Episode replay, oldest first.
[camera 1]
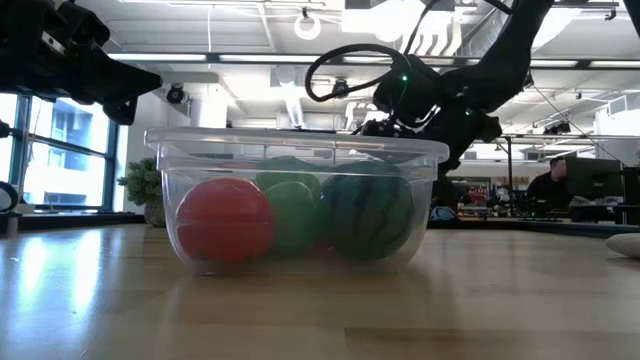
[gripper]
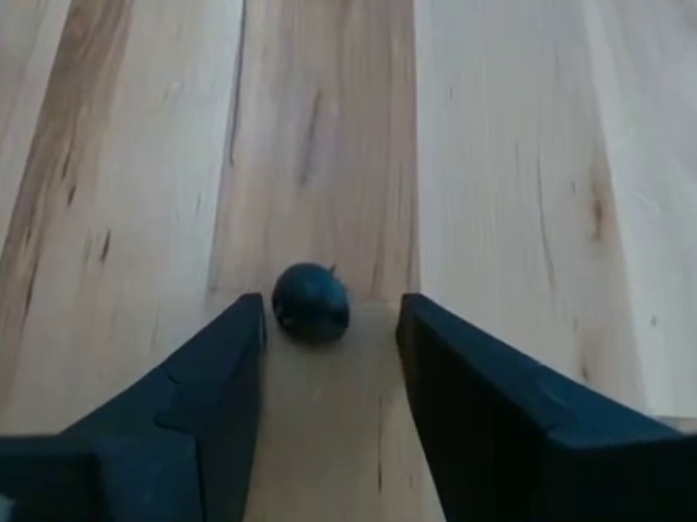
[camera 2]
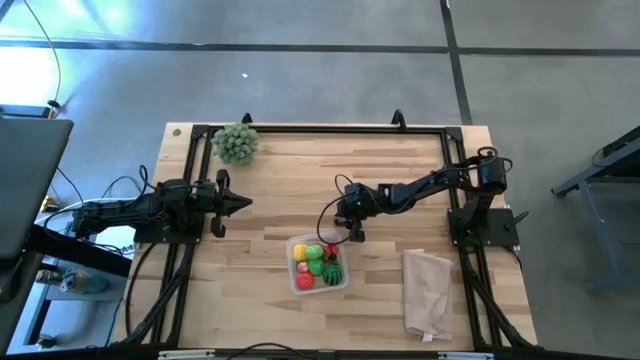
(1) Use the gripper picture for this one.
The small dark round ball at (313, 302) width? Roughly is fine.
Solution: 15 mm
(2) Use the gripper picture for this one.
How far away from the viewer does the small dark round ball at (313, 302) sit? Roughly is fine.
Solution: 107 mm
